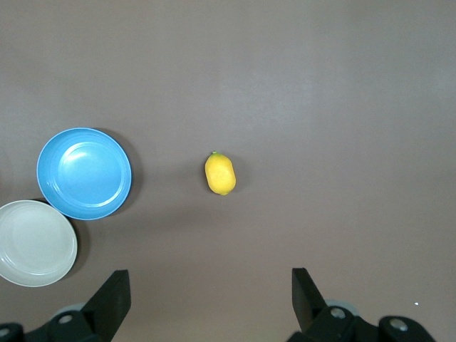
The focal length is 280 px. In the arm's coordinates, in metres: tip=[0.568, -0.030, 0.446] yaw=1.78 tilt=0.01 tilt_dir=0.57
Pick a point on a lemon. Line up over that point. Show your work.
Lemon: at (220, 174)
Going straight down, the gripper lands at: (221, 176)
Gap right in the picture ≈ -0.002 m
Gap up in the picture ≈ 0.006 m
Picture right, in the arm's axes = (cos(yaw), sin(yaw)) = (cos(1.78), sin(1.78)) = (-0.208, 0.978)
Picture up, in the arm's axes = (-sin(yaw), cos(yaw)) = (-0.978, -0.208)
Move = gap right * picture right + gap up * picture up = -0.002 * (-0.208, 0.978) + 0.006 * (-0.978, -0.208) = (-0.005, -0.003) m
New position = tip + move = (0.568, -0.030) + (-0.005, -0.003) = (0.563, -0.033) m
Length of the move = sqrt((-0.005)^2 + (-0.003)^2) = 0.006 m
Lined up before moving (within 0.02 m)? 0.006 < 0.02, so yes
